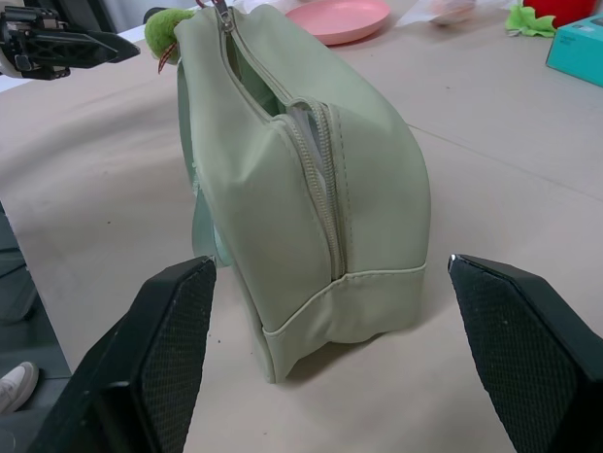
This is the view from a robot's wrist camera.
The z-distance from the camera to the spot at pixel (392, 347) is 21.9 cm.
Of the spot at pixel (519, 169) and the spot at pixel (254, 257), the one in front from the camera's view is the spot at pixel (254, 257).
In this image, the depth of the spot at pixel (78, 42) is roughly 32.7 cm.
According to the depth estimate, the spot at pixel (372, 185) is 18.0 cm from the camera.
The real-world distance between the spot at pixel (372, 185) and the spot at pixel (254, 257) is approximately 6.5 cm.
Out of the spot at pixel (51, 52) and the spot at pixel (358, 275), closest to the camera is the spot at pixel (358, 275).
